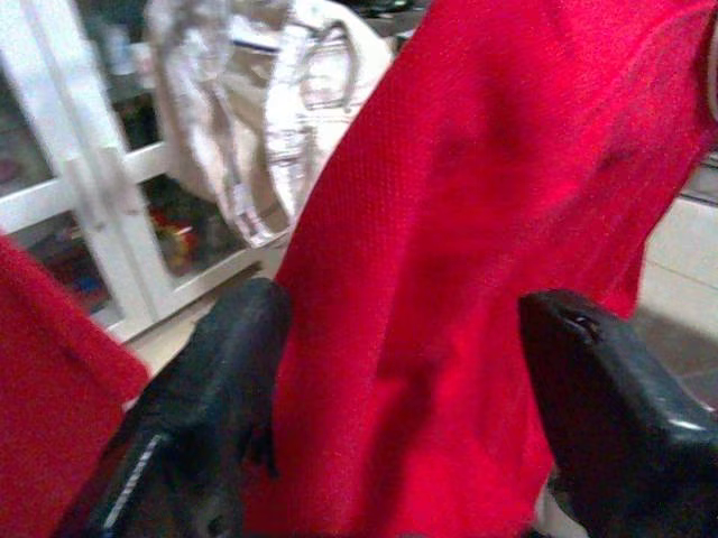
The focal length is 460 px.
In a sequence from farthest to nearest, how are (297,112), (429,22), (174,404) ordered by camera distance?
(297,112)
(429,22)
(174,404)

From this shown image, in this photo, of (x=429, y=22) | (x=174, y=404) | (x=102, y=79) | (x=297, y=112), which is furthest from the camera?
(x=102, y=79)

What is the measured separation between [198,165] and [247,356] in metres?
0.699

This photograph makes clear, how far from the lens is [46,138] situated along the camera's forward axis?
783mm

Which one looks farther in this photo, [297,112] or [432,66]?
[297,112]

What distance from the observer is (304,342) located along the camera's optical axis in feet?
0.325

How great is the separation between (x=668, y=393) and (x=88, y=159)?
977 mm

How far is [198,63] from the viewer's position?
0.628 metres

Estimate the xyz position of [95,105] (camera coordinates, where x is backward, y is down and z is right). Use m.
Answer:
(-0.812, -0.291, -0.482)

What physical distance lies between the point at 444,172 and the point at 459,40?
2.7 cm

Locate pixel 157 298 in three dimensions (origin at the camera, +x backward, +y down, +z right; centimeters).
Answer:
(-106.8, 7.0, -48.6)

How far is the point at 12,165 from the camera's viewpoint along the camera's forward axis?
32.08 inches

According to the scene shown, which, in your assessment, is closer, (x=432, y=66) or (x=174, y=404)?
(x=174, y=404)

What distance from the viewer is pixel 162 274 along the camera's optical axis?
1045mm

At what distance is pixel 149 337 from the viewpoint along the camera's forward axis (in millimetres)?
1123

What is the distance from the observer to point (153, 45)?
2.097ft

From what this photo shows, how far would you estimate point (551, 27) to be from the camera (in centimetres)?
9.3

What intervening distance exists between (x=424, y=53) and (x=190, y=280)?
114.4 centimetres

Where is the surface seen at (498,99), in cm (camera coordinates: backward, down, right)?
(-9.6, -3.5, 2.8)

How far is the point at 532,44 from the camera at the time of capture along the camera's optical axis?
0.093 metres

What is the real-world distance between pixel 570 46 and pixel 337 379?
8.5cm

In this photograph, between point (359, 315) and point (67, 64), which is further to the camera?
point (67, 64)

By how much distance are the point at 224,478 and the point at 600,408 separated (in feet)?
0.185
